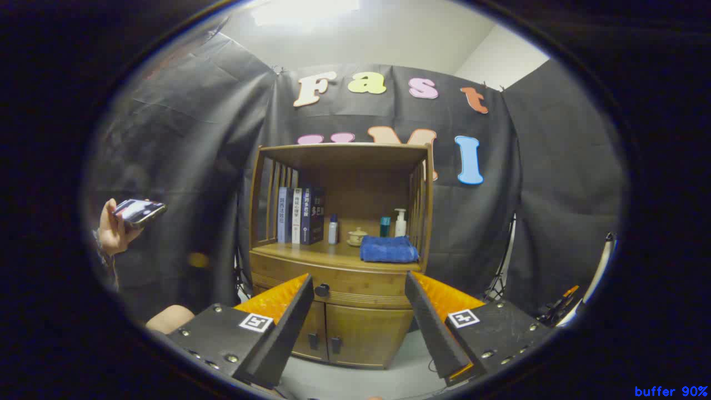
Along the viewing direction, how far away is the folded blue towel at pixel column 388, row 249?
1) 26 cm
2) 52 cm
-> 2
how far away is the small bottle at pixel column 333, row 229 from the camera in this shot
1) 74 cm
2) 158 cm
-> 1
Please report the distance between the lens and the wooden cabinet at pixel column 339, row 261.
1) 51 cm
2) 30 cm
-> 1
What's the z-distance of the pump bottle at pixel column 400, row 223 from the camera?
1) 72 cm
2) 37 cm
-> 1
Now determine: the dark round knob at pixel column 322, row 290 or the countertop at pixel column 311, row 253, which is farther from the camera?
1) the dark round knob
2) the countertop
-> 2
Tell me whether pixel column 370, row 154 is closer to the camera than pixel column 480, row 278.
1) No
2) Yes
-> 2
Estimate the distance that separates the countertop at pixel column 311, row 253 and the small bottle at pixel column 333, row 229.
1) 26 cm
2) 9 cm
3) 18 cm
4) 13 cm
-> 3
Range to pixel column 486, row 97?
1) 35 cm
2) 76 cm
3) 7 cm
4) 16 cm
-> 2
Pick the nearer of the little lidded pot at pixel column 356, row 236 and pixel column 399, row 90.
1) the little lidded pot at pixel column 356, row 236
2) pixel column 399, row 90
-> 1
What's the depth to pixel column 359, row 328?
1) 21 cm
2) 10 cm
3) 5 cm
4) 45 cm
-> 4
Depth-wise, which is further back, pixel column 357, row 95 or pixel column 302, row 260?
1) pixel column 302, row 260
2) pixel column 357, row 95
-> 2
